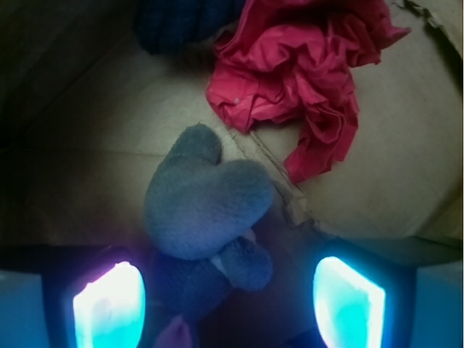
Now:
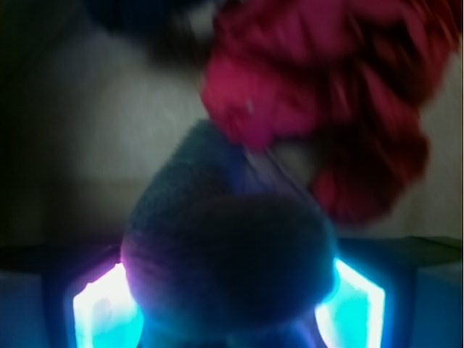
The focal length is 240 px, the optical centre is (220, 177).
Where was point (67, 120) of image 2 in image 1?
[114, 111]
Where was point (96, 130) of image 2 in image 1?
[134, 118]
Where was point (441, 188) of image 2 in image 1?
[402, 174]
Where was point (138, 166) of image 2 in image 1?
[162, 144]
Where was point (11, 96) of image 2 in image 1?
[75, 92]
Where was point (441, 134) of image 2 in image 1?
[400, 130]
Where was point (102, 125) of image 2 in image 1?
[139, 115]
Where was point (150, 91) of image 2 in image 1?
[173, 93]
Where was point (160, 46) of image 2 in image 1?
[182, 62]
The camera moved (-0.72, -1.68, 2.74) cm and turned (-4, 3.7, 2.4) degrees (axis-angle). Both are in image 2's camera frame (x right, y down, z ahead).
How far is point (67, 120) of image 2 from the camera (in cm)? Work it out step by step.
Same point in image 1: (114, 111)
Lens distortion: too large to triangulate
Estimated depth ≈ 7.1 cm
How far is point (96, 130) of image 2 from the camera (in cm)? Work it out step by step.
Same point in image 1: (134, 118)
Lens distortion: small
Without the rotation = (134, 118) rotated by (4, -3.7, -2.4) degrees = (111, 102)
Parallax in y = 102 - 130 = -28 px
Pixels from centre = 102 - 177 = -75 px
Depth = (focal length · move down - pixels from centre · move ahead) / parallax = (240 · (-1.68) - (-75) · 2.74) / (-28) = (-403.2 - (-205.5)) / (-28) = -197.7 / (-28) = 7.1 cm
